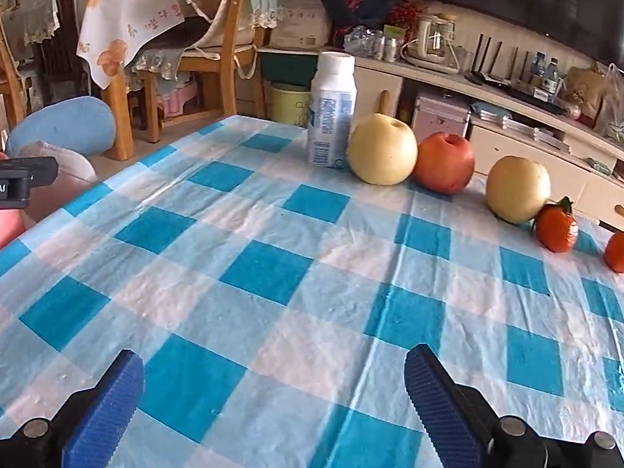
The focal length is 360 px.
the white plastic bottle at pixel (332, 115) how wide 4.9 centimeters
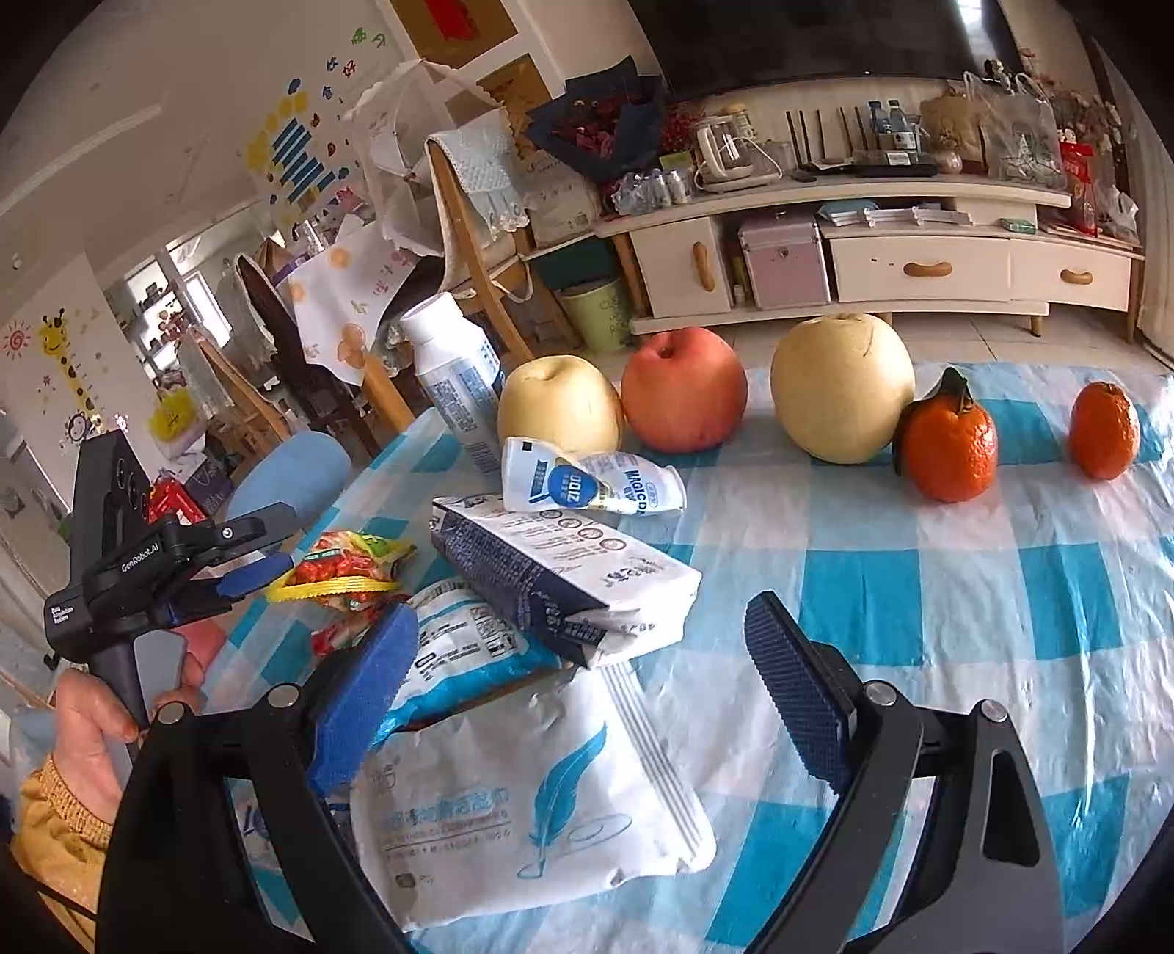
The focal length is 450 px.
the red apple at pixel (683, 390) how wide 7.3 centimeters
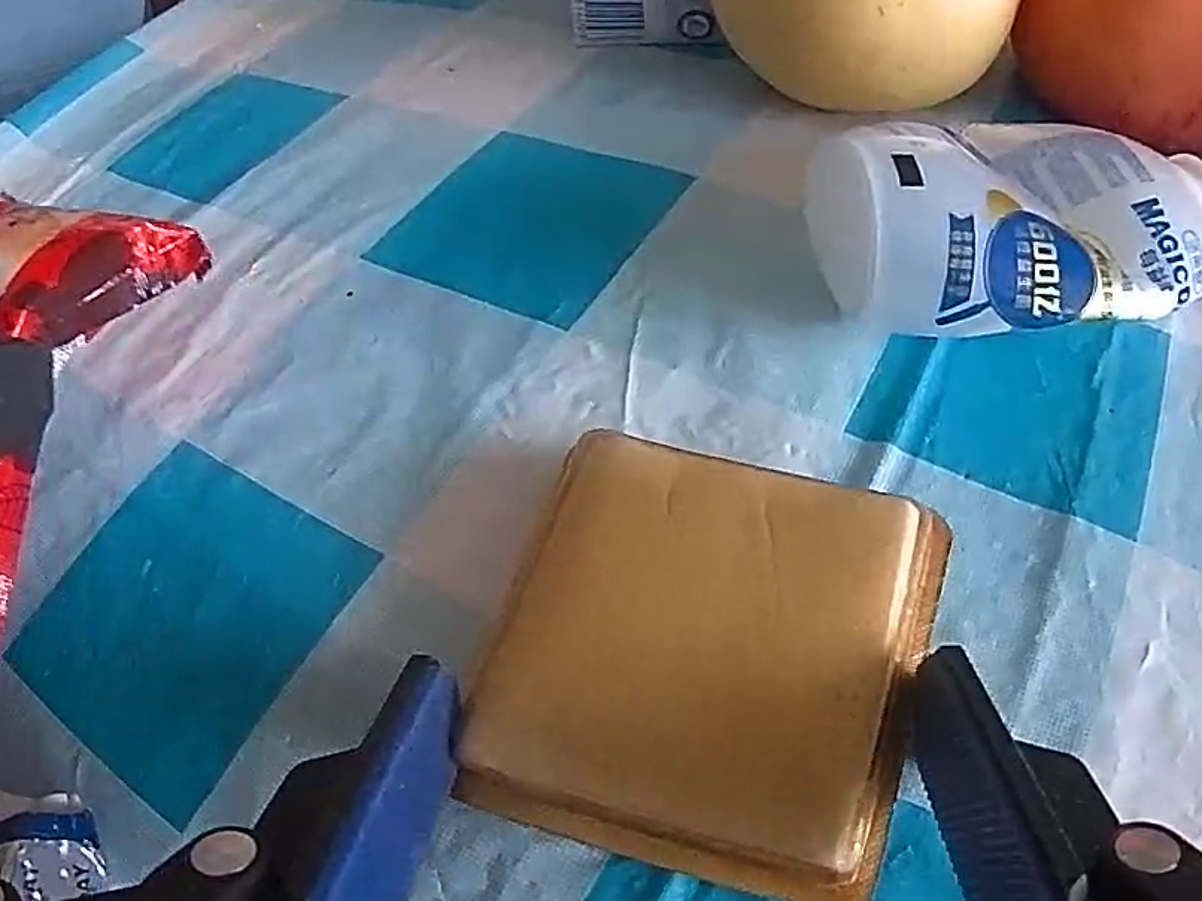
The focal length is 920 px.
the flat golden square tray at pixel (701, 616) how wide 5.6 centimeters
